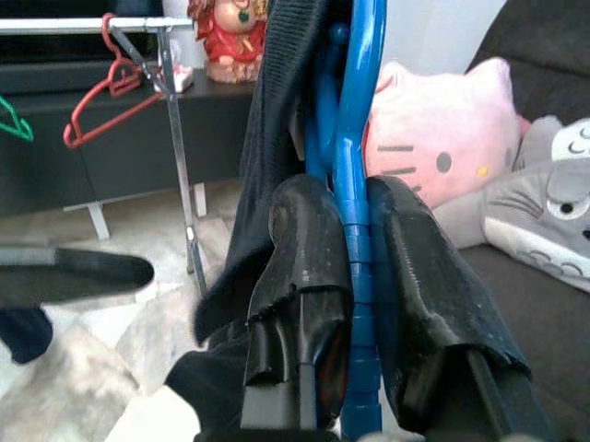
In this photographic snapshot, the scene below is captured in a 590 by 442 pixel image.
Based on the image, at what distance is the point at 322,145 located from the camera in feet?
0.328

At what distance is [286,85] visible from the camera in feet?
0.354

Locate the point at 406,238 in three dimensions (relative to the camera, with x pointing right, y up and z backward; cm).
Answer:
(2.0, -0.4, -6.6)

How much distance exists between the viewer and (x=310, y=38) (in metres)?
0.097

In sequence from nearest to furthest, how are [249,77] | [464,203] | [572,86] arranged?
[464,203]
[572,86]
[249,77]

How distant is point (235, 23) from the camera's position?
130.6 centimetres

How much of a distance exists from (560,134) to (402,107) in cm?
31.6

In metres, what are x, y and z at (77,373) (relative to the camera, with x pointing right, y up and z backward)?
(-0.573, -0.418, -0.968)

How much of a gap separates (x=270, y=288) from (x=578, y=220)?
2.289ft

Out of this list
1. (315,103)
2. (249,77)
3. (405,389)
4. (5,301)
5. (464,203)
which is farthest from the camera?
(249,77)

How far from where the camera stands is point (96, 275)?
14.8 centimetres

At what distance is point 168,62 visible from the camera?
794mm

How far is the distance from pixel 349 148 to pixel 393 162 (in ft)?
2.202

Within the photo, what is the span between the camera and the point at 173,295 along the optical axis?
1.206 meters

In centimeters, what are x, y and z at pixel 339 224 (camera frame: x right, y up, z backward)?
(0.9, -0.2, -7.6)

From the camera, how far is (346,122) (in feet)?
0.294

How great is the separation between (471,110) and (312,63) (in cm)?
77.9

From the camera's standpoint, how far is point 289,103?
0.361 feet

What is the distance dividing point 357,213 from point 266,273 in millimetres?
27

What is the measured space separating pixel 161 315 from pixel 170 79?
27.46 inches

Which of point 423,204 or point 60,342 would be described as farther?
point 60,342

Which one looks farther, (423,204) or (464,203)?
(464,203)

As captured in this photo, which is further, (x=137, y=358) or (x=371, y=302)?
(x=137, y=358)
